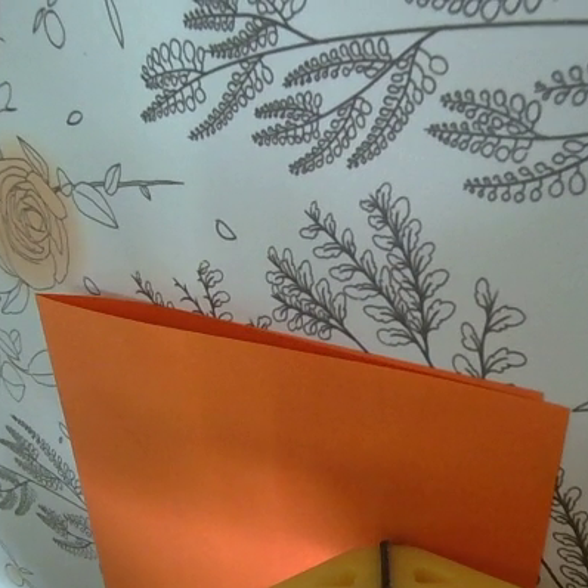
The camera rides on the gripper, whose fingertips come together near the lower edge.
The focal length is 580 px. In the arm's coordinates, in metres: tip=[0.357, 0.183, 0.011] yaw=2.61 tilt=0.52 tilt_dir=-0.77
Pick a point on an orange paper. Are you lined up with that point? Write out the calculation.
Orange paper: at (247, 454)
Going straight down, the gripper lands at: (388, 569)
Error right in the picture ≈ -0.026 m
Error up in the picture ≈ 0.016 m
Picture right, in the arm's axes = (cos(yaw), sin(yaw)) = (cos(2.61), sin(2.61)) = (-0.862, 0.507)
Picture up, in the arm's axes = (-sin(yaw), cos(yaw)) = (-0.507, -0.862)
Move = error right × picture right + error up × picture up = -0.026 × (-0.862, 0.507) + 0.016 × (-0.507, -0.862) = (0.014, -0.027) m
Goal = tip + move = (0.357, 0.183) + (0.014, -0.027) = (0.371, 0.156) m
Length of the move = √(0.014² + (-0.027)²) = 0.030 m
Lined up (within 0.02 m)? 0.030 ≥ 0.02, so no
